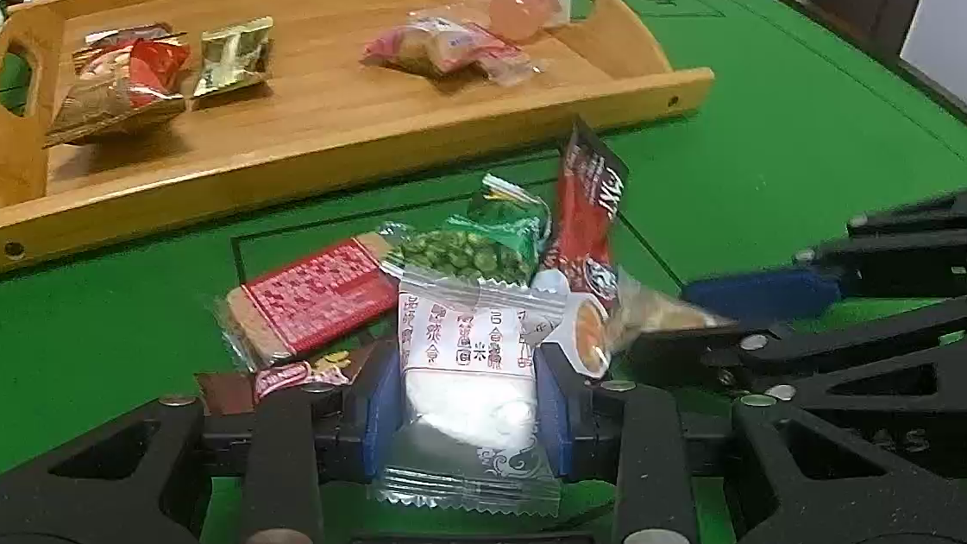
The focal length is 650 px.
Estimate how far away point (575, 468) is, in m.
0.103
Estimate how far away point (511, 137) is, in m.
0.295
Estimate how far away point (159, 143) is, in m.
0.266
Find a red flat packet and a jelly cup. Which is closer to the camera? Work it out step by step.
Red flat packet: pixel (312, 298), depth ≈ 21.1 cm
Jelly cup: pixel (528, 4), depth ≈ 37.9 cm
Comparison: 21.1 < 37.9
Answer: red flat packet
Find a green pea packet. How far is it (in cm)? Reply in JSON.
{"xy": [485, 246], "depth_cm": 21.7}
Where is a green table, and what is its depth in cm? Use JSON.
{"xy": [778, 142], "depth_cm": 35.2}
